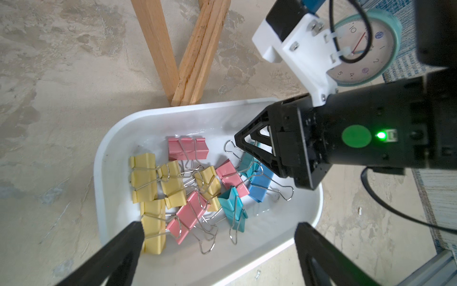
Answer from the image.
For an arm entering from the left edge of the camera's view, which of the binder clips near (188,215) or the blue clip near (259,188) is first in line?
the binder clips
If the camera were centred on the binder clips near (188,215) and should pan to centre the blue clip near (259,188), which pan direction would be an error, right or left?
left
